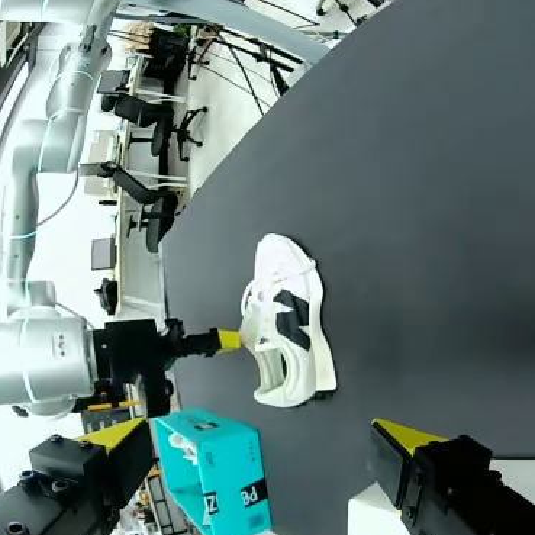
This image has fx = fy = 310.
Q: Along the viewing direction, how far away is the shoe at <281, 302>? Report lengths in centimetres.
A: The camera is 45.9 centimetres from the shoe at <281, 302>.
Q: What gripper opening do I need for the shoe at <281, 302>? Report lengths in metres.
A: 0.120 metres, roughly.
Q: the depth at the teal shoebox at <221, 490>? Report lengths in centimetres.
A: The camera is 58.7 centimetres from the teal shoebox at <221, 490>.
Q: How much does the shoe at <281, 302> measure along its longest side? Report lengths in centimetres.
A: It comes to about 28.0 centimetres.
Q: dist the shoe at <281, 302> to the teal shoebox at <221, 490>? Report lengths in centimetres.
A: About 44.6 centimetres.
